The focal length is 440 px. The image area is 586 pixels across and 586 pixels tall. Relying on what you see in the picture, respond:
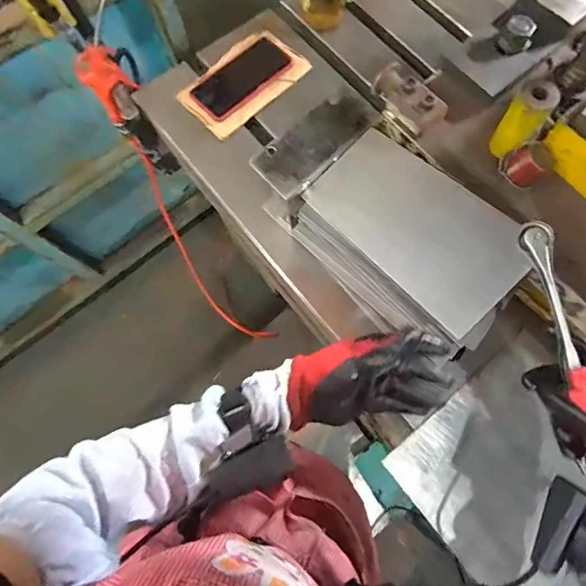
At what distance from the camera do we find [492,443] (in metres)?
0.550

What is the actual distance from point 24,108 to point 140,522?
91.5 centimetres

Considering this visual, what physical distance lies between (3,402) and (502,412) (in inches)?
70.98

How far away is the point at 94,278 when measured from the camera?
1.591 metres

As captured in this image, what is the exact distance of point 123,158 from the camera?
1.212 meters

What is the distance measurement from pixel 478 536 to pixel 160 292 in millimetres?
1464

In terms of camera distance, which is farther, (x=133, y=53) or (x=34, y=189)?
(x=34, y=189)

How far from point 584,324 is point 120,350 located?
5.434 ft

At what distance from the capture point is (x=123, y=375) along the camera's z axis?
1793 millimetres

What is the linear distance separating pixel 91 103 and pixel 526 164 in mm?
959

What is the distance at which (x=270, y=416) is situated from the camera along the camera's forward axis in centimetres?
40.0

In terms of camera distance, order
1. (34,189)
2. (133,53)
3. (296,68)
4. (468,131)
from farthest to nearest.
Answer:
(34,189), (133,53), (296,68), (468,131)

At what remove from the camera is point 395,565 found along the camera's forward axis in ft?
4.231

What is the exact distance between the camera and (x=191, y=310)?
1757mm

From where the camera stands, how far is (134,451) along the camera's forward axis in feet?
1.254

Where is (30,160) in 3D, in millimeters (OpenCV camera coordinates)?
(-605, -311, 1069)

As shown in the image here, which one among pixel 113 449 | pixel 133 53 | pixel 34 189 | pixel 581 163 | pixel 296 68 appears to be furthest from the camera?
pixel 34 189

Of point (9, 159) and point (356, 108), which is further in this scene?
point (9, 159)

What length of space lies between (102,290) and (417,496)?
152.7 cm

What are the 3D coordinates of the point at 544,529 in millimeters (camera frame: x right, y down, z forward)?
(203, 189, 355)

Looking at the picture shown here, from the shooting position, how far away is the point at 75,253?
1.513 meters

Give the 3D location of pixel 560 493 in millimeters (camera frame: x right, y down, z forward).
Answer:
(216, 161, 353)

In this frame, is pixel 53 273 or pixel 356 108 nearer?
pixel 356 108
